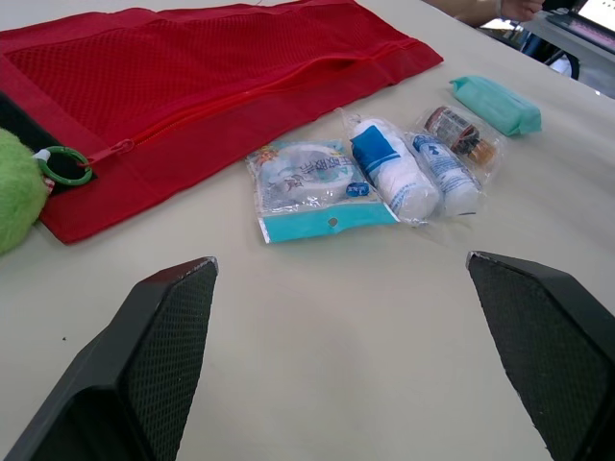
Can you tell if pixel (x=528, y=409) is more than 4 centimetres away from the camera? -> Yes.
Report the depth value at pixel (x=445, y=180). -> Approximately 24.7 centimetres.
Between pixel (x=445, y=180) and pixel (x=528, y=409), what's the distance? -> Approximately 19.0 centimetres.
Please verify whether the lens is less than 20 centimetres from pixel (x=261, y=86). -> No.
